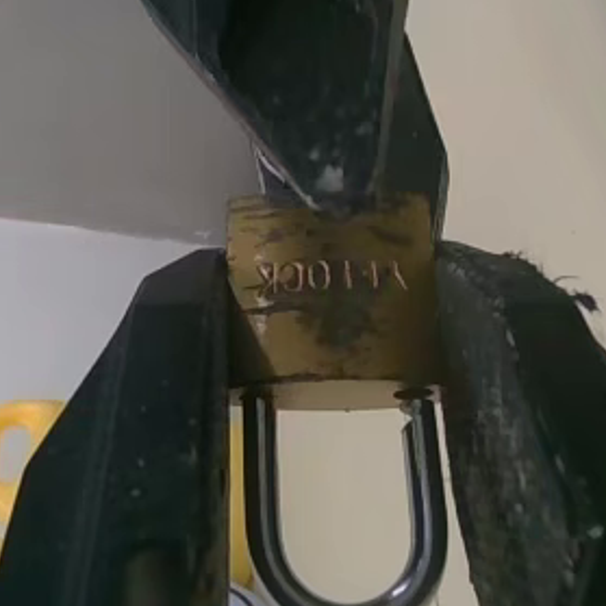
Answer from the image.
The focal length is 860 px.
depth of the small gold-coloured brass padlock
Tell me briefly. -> Close to 4 in.
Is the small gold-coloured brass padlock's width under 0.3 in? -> no
